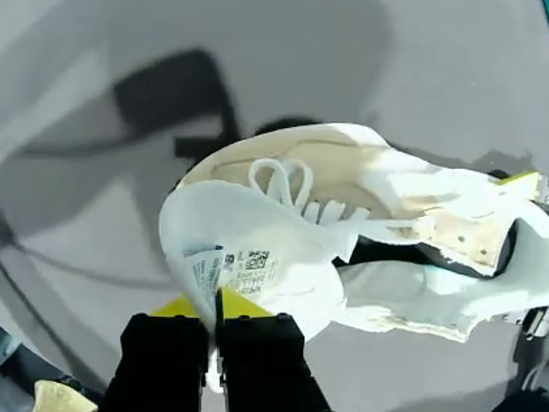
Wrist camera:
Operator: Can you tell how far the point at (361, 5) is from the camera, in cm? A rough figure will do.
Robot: roughly 17 cm
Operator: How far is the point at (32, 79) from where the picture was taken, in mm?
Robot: roughly 189 mm
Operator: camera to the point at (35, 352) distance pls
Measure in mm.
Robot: roughly 296 mm
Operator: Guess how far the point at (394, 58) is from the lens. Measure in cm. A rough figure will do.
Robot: roughly 18 cm
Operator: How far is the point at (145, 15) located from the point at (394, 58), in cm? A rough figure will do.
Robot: roughly 21 cm
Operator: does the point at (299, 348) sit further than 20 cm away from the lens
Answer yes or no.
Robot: no
